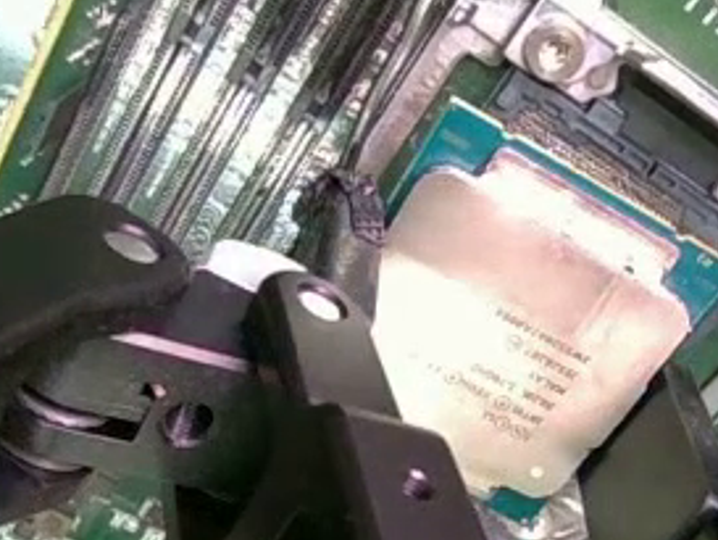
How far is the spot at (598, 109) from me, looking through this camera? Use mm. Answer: 157 mm.
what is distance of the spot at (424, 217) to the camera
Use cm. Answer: I'd say 14.2 cm.
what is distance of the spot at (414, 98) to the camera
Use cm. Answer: About 16.0 cm.
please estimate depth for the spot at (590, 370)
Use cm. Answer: Roughly 14.9 cm.
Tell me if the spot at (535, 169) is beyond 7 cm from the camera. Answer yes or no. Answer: Yes.
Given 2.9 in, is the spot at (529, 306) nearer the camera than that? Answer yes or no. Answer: No.
